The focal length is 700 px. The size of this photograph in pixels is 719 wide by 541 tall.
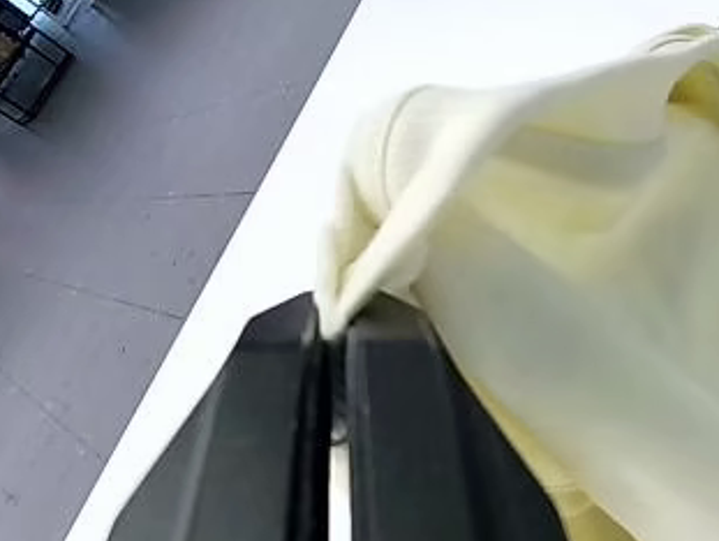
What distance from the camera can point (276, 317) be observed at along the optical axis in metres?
0.080

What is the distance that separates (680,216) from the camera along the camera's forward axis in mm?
151

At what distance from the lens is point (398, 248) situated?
0.085 metres

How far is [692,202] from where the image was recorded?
6.07 inches

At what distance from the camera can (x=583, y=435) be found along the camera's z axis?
0.110 m

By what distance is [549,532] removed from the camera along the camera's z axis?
0.198 ft

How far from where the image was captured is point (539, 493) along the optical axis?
63mm

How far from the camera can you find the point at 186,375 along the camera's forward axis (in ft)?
1.934

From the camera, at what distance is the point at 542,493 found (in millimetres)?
63
